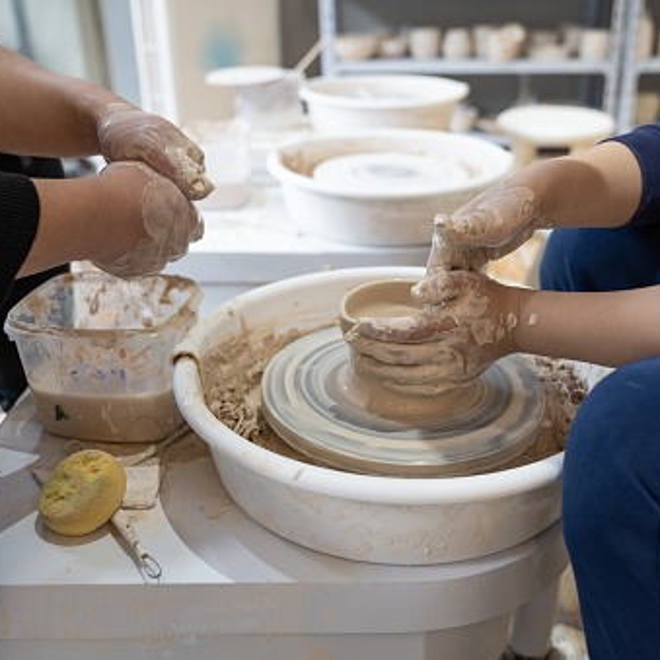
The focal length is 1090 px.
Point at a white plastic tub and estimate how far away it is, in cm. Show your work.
Location: (349, 495)
Edges: (182, 343), (501, 550)
Size in pixels = √((501 − 182)² + (550 − 343)²) = 380 px
Real size ≈ 35.2 cm
Depth = focal length × real size ÷ size in pixels = 1090 × 35.2 ÷ 380 = 101.0 cm
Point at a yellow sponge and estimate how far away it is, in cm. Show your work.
Location: (82, 493)
Edges: (47, 526), (115, 460)
Size in pixels = √((115 − 47)² + (526 − 460)²) = 95 px
Real size ≈ 9.3 cm
Depth = focal length × real size ÷ size in pixels = 1090 × 9.3 ÷ 95 = 106.7 cm
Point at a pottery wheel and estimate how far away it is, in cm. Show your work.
Location: (402, 439)
Edges: (263, 400), (536, 433)
Size in pixels = √((536 − 263)² + (433 − 400)²) = 275 px
Real size ≈ 28.7 cm
Depth = focal length × real size ÷ size in pixels = 1090 × 28.7 ÷ 275 = 113.8 cm
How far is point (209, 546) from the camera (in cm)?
106.4
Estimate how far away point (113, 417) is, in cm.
119.1
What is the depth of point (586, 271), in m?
1.312
